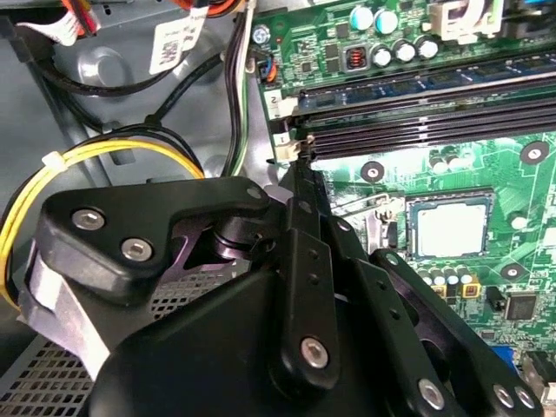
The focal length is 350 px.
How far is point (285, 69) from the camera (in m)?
0.157
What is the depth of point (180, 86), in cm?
17.5
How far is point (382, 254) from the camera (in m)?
0.122
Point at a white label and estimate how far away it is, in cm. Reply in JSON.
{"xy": [168, 34], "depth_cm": 8.1}
